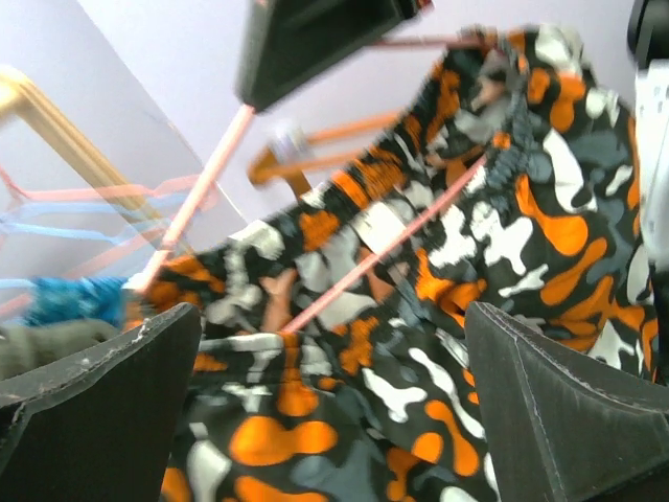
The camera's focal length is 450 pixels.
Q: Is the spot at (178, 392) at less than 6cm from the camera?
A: no
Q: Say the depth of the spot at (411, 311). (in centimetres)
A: 26.9cm
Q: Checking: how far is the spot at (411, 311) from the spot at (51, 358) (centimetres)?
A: 32.6cm
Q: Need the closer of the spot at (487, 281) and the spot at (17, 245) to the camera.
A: the spot at (487, 281)
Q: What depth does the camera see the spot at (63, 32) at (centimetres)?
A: 79.2cm
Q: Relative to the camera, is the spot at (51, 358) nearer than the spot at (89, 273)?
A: yes
